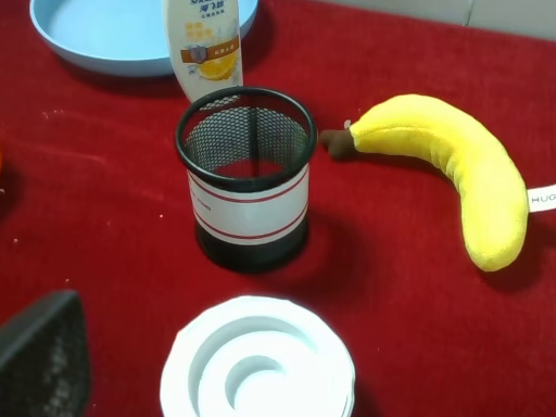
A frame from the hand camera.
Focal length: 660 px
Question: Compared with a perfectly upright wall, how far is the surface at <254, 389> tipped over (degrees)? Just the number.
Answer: 87

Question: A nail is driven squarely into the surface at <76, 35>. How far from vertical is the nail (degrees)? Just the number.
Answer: 3

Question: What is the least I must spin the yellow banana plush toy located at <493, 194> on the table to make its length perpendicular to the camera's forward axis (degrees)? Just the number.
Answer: 53

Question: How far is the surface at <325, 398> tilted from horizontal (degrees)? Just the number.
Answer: 29

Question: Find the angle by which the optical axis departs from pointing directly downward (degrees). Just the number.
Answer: 40

